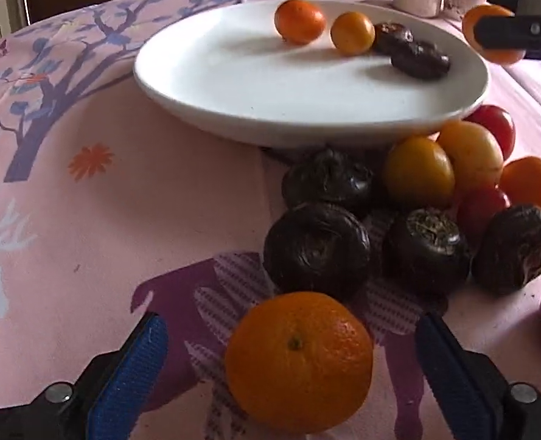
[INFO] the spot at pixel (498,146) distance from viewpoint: 6.5 in
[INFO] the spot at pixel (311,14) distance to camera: 11.3 in
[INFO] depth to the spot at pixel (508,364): 4.8 in
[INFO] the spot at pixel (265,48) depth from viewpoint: 11.9 in
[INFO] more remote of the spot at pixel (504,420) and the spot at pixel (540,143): the spot at pixel (540,143)
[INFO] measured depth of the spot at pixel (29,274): 6.4 in
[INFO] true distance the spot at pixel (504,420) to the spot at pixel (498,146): 5.9 in
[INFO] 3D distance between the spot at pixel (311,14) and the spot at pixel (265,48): 2.0 in
